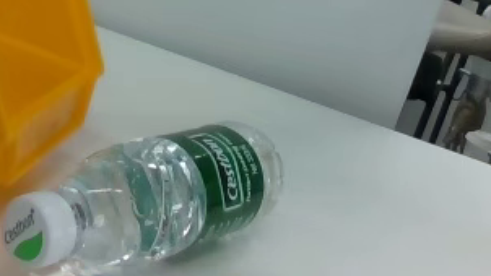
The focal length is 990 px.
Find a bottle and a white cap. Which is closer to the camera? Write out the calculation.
Bottle: at (145, 198), depth: about 46.6 cm
White cap: at (41, 234), depth: about 42.4 cm
Comparison: 42.4 < 46.6
Answer: white cap
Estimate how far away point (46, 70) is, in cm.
57.0
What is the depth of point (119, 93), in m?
0.730
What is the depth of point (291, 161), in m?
0.692
